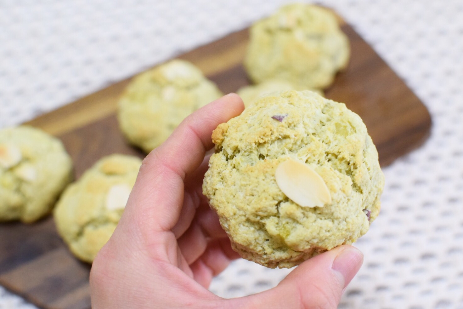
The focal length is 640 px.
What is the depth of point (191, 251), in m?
0.298
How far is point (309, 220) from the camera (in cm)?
21.6
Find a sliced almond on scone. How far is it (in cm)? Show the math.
Location: (302, 184)
Edge pixels: (278, 166), (329, 203)
Span in the image = sqrt((329 - 278)**2 + (203 - 166)**2) = 63 px
Actual span ~ 2.1 cm
Distance = focal length * actual span / span in the image = 640 * 2.1 / 63 = 21.3 cm
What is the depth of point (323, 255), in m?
0.222
